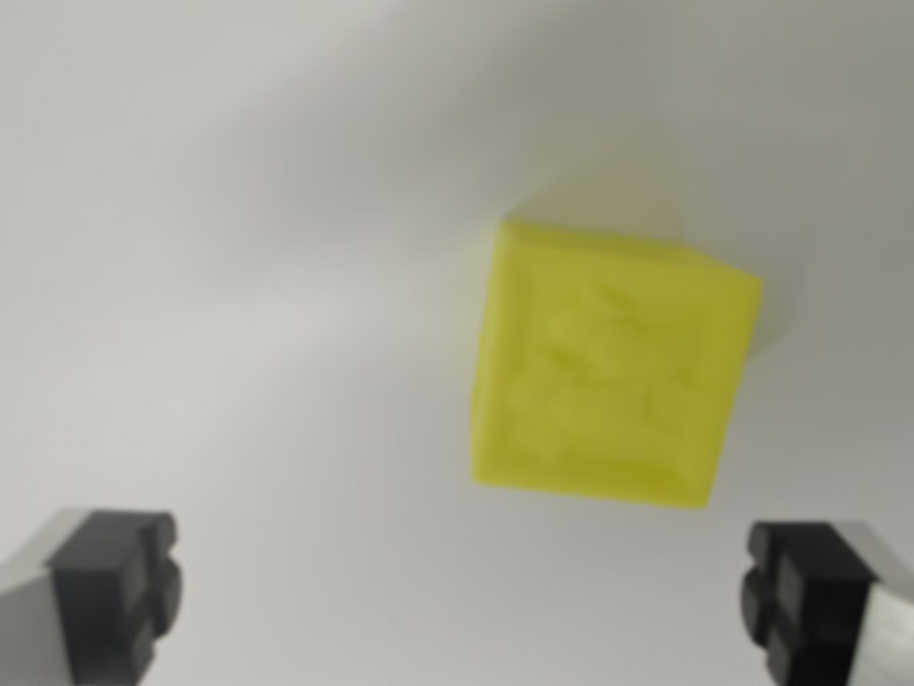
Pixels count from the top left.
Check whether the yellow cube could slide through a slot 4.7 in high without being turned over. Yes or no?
yes
